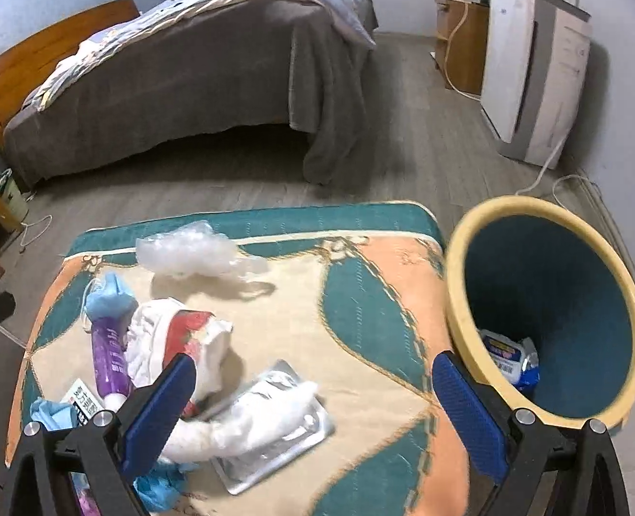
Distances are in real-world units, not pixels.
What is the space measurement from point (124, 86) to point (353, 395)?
1.006m

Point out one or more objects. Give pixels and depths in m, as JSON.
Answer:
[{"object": "trash bin", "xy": [461, 306], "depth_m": 0.200}, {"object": "red-and-white wrapper", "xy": [188, 328], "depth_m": 0.216}, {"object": "white appliance", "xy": [524, 67], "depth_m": 0.548}, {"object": "flat silver foil pack", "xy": [271, 452], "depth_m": 0.170}, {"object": "bed", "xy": [202, 72], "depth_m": 0.605}]

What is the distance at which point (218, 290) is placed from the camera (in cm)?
27.3

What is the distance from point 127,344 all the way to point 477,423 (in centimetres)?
29.5

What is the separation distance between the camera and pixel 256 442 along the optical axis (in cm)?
16.6

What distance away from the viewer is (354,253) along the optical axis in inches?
10.78

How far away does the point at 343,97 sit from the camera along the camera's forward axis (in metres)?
0.666

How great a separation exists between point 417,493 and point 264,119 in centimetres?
76.1

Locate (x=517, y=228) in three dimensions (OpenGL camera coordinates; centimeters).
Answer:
(22.9, 3.8, -28.2)

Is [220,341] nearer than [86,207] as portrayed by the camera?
Yes

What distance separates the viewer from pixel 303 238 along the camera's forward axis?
291mm

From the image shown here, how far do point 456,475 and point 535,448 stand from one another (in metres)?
0.150

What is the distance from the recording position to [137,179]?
895 millimetres

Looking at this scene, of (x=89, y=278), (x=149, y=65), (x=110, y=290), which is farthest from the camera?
(x=149, y=65)

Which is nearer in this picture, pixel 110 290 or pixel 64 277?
pixel 110 290

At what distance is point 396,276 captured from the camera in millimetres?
255

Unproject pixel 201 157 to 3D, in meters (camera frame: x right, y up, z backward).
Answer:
(-0.389, 0.345, -0.906)

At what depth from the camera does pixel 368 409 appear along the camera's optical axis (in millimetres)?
187
